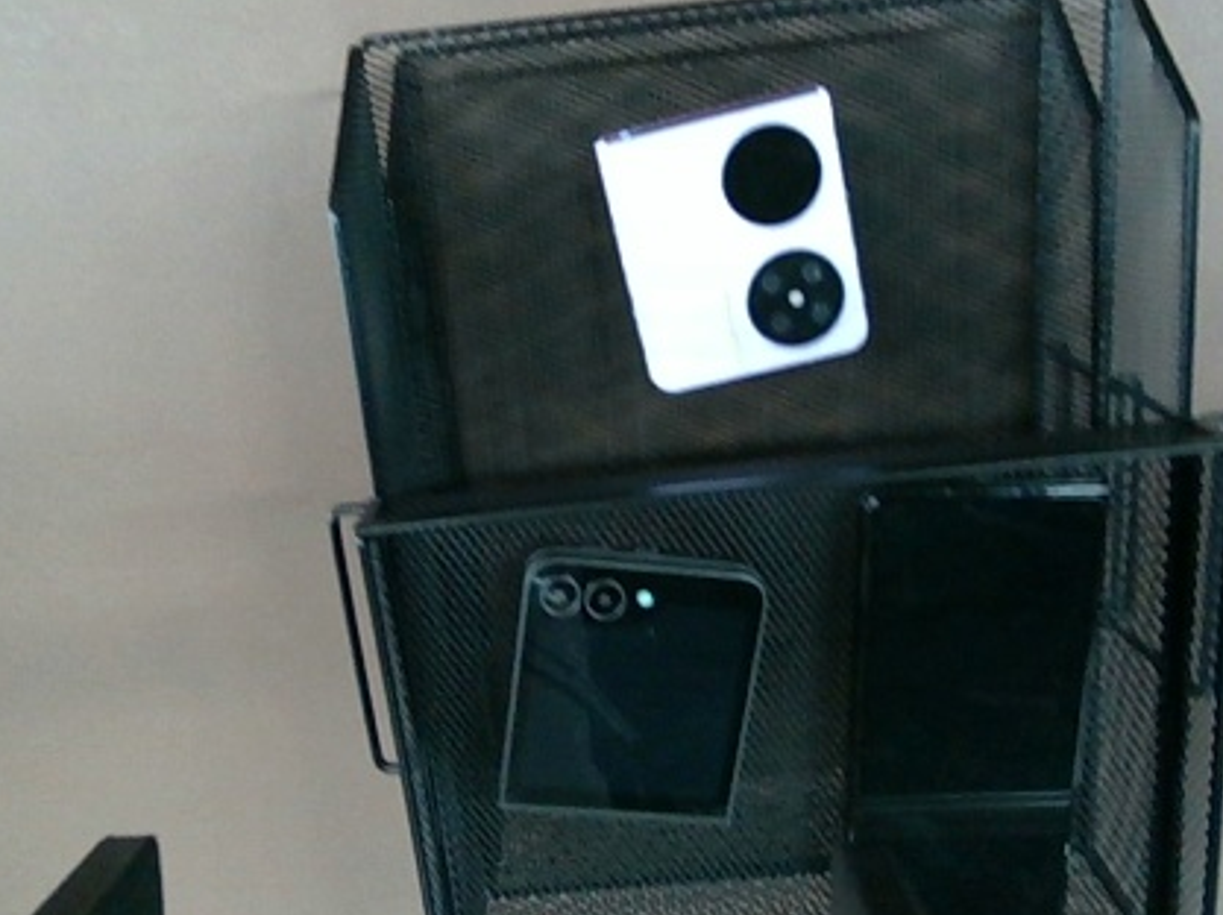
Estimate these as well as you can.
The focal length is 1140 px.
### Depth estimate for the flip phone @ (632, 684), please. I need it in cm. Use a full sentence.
The flip phone @ (632, 684) lies at roughly 34.6 cm from the camera.

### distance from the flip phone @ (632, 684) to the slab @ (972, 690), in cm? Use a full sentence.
distance from the flip phone @ (632, 684) to the slab @ (972, 690) is roughly 10.4 cm

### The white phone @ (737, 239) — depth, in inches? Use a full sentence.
Looking through the camera, the white phone @ (737, 239) is about 16.6 in away.

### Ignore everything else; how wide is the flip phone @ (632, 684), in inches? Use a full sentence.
A gripper closing on the flip phone @ (632, 684) needs an opening of about 2.8 in.

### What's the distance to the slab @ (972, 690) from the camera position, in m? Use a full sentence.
The distance between the lens and the slab @ (972, 690) is 0.346 m.

